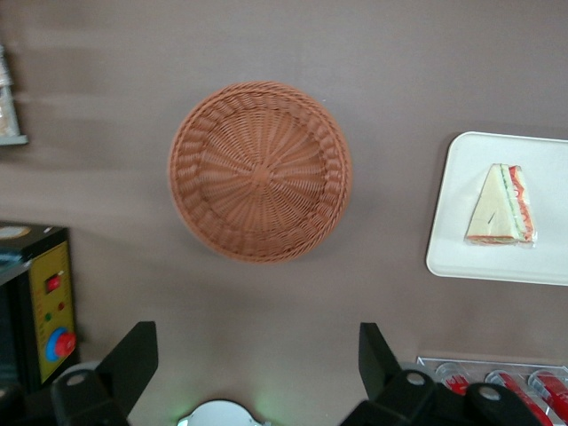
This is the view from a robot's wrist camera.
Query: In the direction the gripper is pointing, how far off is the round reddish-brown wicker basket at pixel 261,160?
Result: 0.442 meters
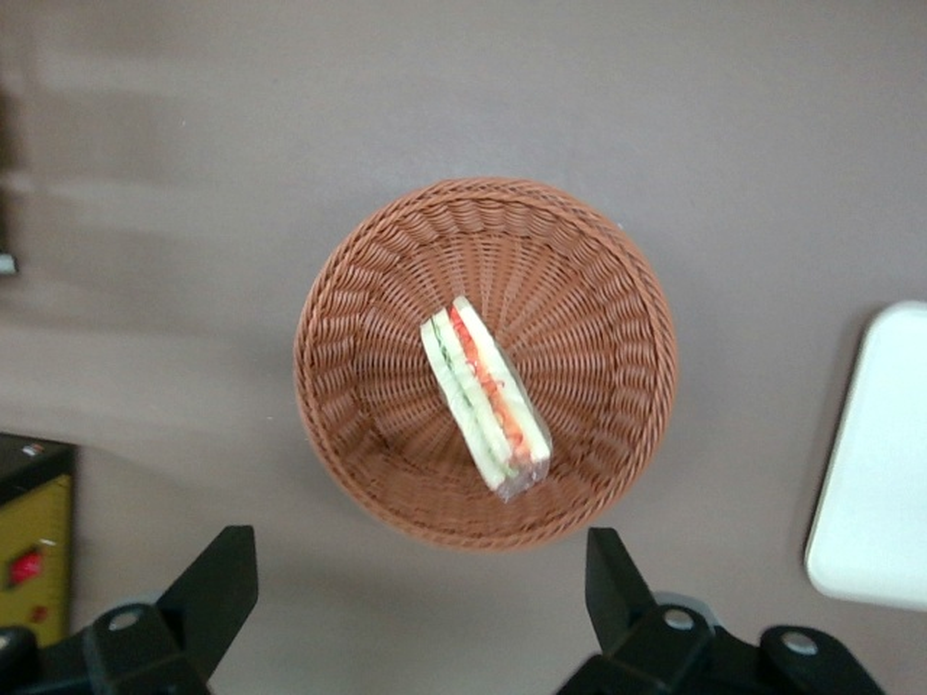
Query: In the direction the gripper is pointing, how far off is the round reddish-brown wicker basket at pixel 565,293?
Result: 0.311 meters
